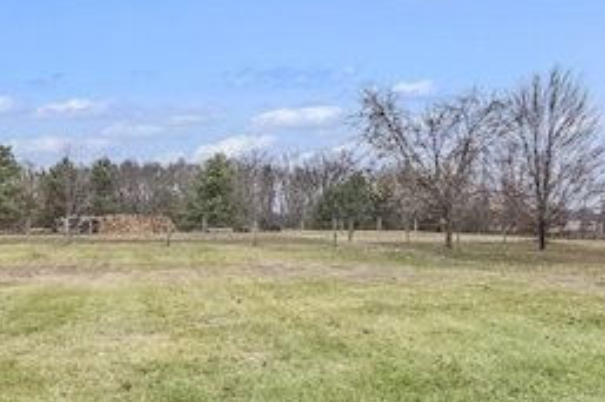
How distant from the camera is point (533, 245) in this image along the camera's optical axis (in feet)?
101

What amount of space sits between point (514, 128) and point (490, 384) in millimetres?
24127

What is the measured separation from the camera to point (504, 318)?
8507 mm

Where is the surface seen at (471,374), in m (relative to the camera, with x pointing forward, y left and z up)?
(5.82, -1.43, -1.48)

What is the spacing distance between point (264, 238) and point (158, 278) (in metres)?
17.2

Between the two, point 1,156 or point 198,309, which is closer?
point 198,309

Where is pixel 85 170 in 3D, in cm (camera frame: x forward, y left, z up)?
(4686, 1483, 207)

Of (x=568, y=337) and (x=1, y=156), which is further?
(x=1, y=156)

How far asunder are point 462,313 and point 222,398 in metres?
4.60

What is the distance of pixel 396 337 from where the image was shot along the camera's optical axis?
24.3 feet

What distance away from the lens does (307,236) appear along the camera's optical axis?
34.0 m

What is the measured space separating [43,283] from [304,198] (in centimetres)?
4461

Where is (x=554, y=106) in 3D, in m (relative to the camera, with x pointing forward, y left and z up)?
(28.20, -10.35, 3.86)

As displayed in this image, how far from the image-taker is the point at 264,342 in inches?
285

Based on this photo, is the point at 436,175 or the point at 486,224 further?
the point at 486,224

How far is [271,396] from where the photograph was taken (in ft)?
17.3

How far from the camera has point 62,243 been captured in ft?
80.3

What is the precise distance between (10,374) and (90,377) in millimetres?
705

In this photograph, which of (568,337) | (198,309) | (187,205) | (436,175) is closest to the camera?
(568,337)

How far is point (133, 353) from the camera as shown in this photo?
22.2 ft

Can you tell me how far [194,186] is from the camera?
1861 inches

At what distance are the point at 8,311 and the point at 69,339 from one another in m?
2.16

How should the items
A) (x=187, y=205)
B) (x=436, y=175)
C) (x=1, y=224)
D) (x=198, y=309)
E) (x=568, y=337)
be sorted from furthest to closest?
(x=187, y=205) > (x=1, y=224) > (x=436, y=175) > (x=198, y=309) > (x=568, y=337)
